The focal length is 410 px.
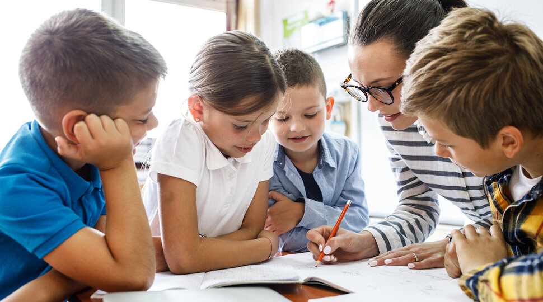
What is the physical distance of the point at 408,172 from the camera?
122cm

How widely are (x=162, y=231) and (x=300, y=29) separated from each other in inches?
92.7

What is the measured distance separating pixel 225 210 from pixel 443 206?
1.32 m

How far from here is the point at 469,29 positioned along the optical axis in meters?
0.71

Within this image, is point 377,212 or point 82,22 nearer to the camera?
point 82,22

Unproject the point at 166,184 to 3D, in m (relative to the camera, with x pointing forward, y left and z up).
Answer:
(0.91, 0.23, -0.07)

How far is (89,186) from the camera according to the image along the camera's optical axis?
0.83 meters

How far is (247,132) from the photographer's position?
1024 millimetres

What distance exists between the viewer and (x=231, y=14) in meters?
3.31

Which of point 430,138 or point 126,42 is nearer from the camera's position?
point 126,42

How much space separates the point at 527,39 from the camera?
2.16 ft

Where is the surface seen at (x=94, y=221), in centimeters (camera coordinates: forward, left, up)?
(91, 40, -16)

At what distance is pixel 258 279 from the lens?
69 centimetres

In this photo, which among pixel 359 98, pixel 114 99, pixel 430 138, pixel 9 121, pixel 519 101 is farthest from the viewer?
pixel 9 121

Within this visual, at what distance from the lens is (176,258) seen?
33.6 inches

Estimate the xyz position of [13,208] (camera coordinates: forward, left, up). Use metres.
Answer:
(0.66, 0.41, -0.09)

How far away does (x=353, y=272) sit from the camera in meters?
0.81

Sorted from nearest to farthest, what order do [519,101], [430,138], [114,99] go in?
1. [519,101]
2. [114,99]
3. [430,138]

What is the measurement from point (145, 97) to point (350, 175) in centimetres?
83

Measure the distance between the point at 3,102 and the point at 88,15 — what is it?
74.8 inches

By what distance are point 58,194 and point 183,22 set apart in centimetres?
258

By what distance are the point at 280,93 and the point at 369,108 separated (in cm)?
24
